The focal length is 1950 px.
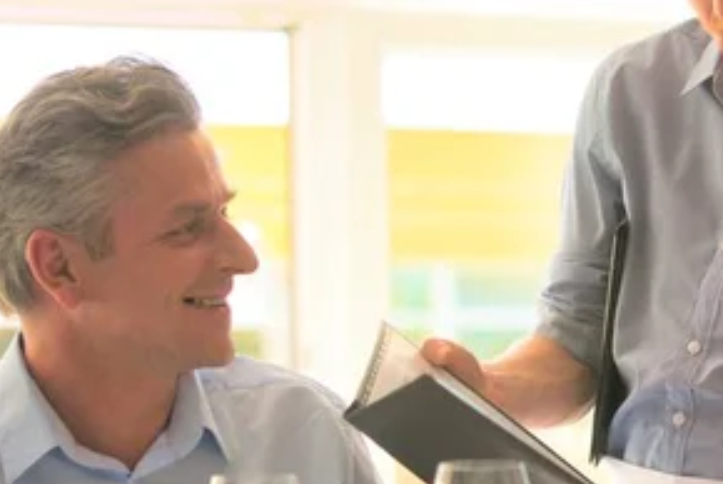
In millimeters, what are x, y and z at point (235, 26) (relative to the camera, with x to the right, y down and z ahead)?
(-257, -441, 4002)

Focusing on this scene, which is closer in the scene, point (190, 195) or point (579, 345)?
point (190, 195)

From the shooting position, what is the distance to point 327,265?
3974mm

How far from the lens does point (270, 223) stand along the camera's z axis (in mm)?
4047

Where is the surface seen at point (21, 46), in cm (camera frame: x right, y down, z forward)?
(-68, -39, 396)

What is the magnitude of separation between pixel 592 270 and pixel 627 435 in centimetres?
25

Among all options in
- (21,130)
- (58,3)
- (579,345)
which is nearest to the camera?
(21,130)

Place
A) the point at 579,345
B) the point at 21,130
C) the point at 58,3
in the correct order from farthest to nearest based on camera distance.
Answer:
the point at 58,3 > the point at 579,345 > the point at 21,130

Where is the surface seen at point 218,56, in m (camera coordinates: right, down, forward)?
(-0.30, -0.38, 4.05)

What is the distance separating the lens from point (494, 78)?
4146mm

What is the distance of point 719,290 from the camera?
247 cm

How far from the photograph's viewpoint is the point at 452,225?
411 centimetres

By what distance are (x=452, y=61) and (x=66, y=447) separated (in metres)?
2.11

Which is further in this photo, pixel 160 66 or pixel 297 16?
pixel 297 16

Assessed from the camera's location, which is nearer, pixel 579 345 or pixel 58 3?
pixel 579 345

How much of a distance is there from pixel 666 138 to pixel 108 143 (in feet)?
2.65

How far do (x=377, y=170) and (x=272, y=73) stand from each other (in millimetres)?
308

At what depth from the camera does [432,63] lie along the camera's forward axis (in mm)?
4111

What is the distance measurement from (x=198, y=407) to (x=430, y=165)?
193cm

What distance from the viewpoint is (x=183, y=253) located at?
2213 millimetres

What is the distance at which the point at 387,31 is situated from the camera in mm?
4022

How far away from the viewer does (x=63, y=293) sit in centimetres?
223

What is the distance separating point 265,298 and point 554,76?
0.79 m
